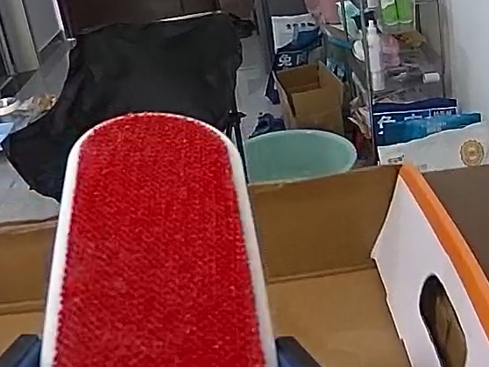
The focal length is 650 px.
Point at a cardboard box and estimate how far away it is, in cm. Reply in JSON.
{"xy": [314, 95], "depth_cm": 210.9}
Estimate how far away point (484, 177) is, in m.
0.467
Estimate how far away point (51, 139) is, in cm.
161.2
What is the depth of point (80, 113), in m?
1.699
